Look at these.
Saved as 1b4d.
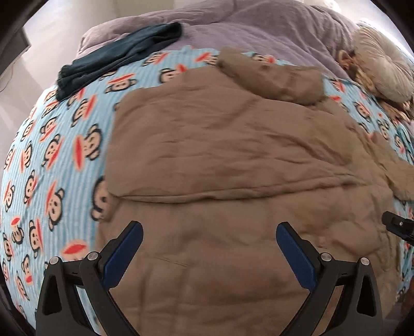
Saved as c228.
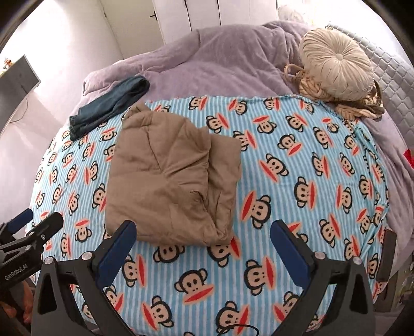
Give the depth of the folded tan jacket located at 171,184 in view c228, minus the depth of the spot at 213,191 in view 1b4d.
11.2cm.
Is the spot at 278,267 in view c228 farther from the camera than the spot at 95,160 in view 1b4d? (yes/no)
Yes.
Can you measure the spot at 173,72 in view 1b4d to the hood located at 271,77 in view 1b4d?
19.9cm.
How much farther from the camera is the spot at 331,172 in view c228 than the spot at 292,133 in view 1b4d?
16.5cm.
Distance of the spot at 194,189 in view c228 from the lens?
27.0cm.
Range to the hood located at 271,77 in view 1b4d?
21.7cm.
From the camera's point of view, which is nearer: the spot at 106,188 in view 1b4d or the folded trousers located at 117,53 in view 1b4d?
The spot at 106,188 in view 1b4d.
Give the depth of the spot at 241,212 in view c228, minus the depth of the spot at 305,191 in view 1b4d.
17.0cm.
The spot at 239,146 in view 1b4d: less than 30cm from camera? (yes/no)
Yes.
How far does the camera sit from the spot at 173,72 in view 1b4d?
28.0cm.
